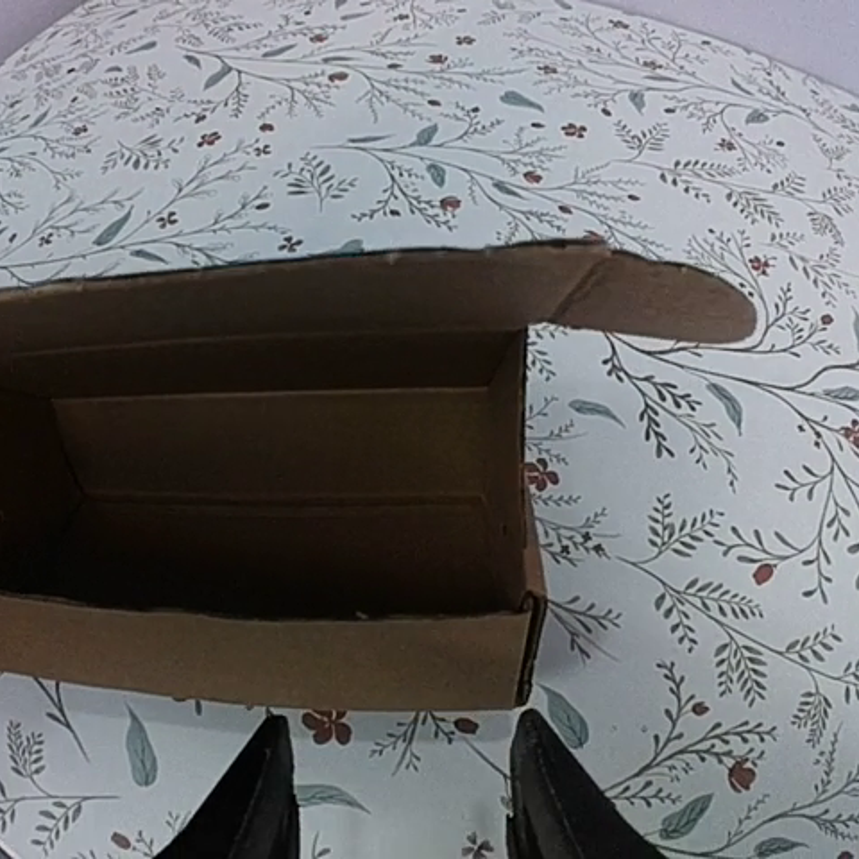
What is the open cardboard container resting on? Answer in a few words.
A floral-patterned surface
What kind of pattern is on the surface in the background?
It has a pattern of leafy branches and small reddish flowers on a pale background.
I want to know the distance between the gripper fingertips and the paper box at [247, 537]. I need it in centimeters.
I estimate 14.3 centimetres.
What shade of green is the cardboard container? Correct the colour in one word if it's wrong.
Brown
